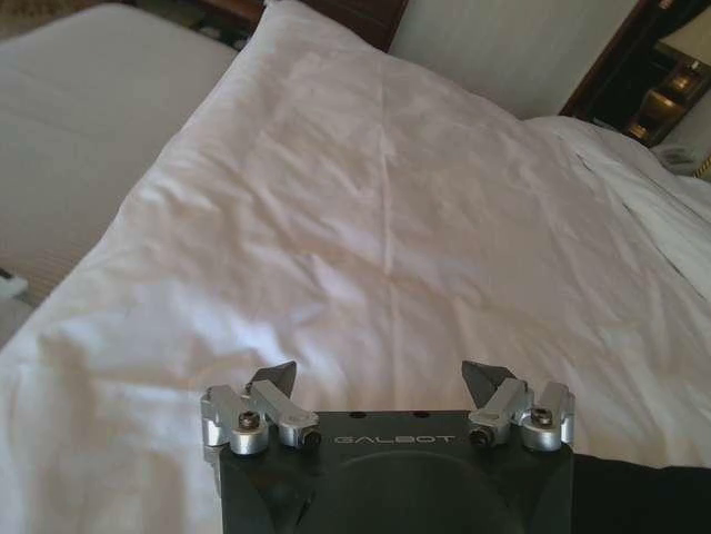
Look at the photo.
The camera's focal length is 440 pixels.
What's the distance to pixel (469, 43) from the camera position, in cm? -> about 319.7cm
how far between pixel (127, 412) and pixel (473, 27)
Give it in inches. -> about 138.7in
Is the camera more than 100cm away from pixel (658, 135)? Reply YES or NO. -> YES
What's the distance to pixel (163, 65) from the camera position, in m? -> about 1.128m
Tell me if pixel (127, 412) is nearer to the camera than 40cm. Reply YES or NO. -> YES
